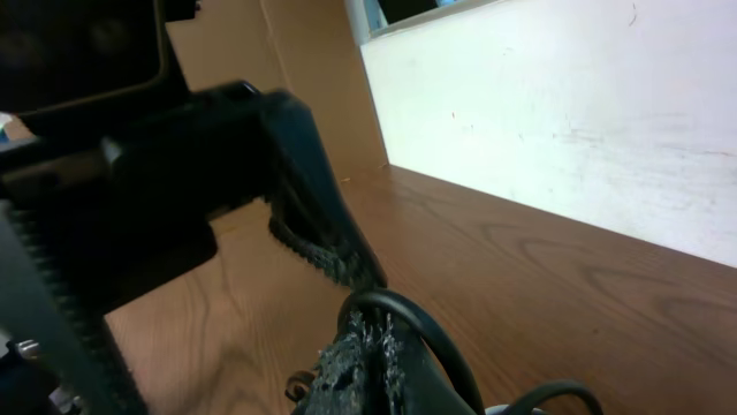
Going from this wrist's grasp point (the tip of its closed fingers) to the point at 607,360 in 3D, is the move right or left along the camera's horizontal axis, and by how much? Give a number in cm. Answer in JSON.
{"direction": "right", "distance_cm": 24.3}

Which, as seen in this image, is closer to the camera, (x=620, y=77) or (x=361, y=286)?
(x=361, y=286)

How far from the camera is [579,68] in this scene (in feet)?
1.672

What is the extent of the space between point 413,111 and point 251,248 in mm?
505

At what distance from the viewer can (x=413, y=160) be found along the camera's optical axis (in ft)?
3.307

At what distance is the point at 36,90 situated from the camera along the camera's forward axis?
99 millimetres

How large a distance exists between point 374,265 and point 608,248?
52.7 cm

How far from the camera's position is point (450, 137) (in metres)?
0.830

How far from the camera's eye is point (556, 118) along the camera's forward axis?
22.44 inches

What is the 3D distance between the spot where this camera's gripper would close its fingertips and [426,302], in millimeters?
448

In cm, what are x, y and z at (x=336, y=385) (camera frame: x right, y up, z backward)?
(-0.5, -3.1, -6.4)

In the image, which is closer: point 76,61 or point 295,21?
point 76,61

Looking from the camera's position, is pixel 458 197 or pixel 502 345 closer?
pixel 502 345

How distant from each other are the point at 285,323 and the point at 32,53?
521mm

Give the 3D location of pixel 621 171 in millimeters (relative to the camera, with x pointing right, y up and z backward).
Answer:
(353, 47, -511)

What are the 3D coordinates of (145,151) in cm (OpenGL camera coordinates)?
(-7.1, 1.7, -12.0)

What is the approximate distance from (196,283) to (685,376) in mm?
766

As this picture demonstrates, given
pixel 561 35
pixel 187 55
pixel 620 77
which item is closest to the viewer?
pixel 620 77

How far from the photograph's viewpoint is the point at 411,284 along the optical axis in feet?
1.874

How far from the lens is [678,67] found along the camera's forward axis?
0.410 metres

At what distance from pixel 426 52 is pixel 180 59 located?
22.10 inches

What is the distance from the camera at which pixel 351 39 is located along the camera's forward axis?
1011mm

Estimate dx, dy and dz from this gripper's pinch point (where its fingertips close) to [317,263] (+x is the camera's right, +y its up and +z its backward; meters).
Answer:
(-0.019, 0.012, -0.055)

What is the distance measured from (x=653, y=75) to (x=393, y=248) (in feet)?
1.461

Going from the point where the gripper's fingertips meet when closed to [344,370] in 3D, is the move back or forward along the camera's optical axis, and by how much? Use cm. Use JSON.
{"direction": "back", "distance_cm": 2.6}

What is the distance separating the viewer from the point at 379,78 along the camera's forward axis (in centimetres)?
101.1

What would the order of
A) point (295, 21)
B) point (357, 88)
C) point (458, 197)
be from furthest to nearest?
point (357, 88)
point (295, 21)
point (458, 197)
